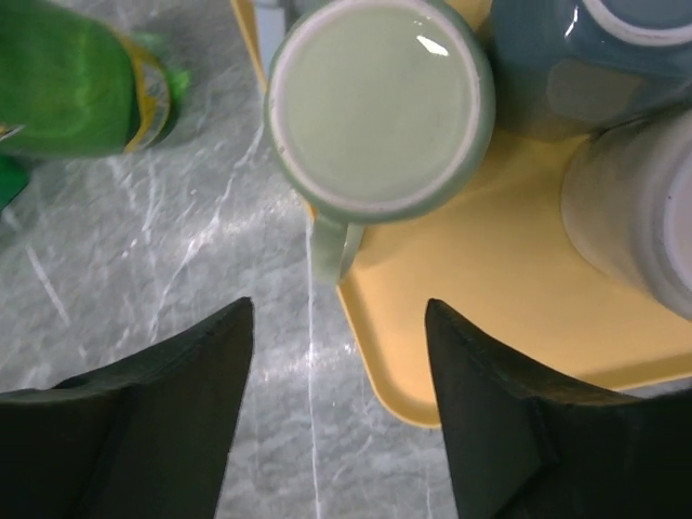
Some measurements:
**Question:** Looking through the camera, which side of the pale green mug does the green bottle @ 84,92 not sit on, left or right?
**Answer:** Right.

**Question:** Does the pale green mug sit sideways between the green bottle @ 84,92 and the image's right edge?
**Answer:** Yes.

